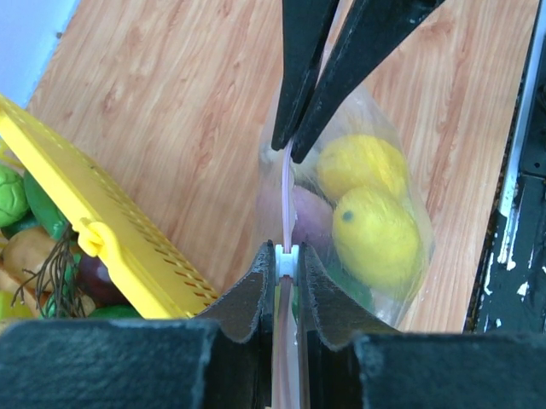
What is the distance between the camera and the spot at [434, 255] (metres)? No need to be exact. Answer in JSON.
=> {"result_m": 0.40}
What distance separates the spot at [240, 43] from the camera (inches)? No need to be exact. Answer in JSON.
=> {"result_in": 22}
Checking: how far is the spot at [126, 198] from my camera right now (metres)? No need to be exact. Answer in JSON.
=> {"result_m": 0.48}
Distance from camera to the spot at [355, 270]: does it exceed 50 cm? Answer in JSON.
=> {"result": false}
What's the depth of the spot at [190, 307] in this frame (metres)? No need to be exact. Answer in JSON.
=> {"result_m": 0.30}
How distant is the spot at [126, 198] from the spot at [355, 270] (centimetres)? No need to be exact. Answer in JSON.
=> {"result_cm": 35}
